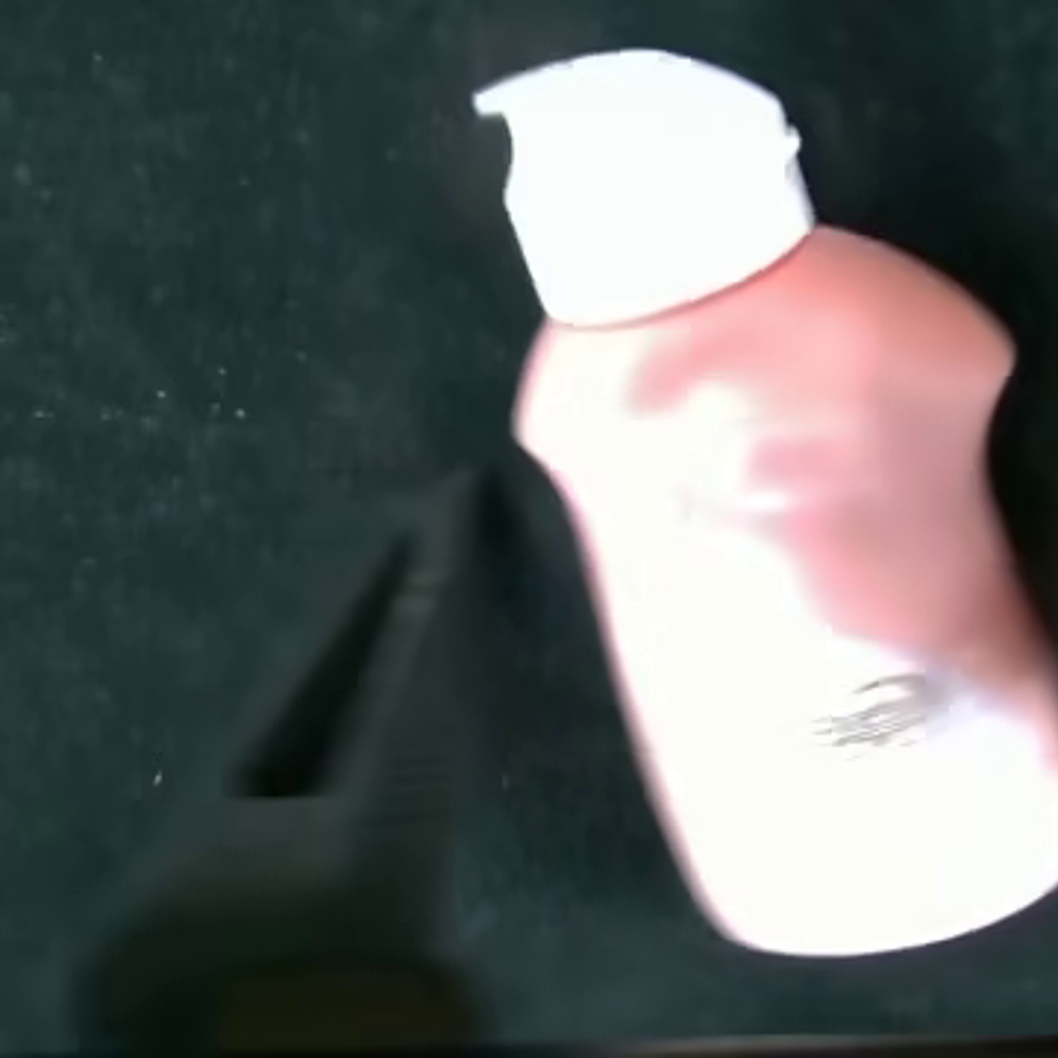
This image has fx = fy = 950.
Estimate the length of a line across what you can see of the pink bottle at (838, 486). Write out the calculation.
Real span: about 4.2 cm
Opposite edges: (576, 531), (982, 462)
Span in pixels = sqrt((982 - 576)^2 + (531 - 462)^2) = 412 px
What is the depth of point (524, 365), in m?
0.114
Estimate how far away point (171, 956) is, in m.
0.067
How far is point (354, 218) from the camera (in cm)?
10.4
